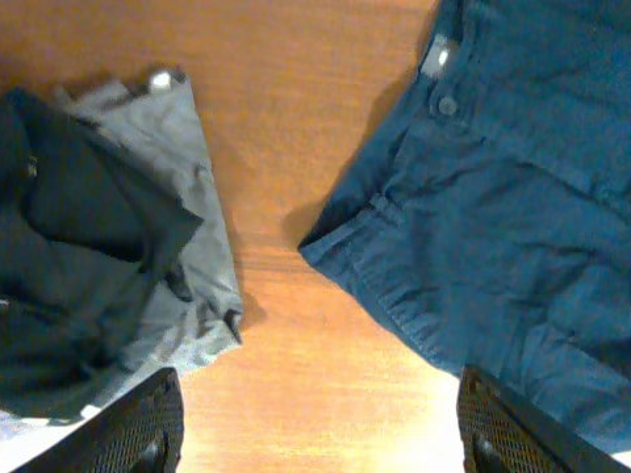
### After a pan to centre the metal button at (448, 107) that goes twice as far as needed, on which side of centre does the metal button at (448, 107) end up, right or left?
left

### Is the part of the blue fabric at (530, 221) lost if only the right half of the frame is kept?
no

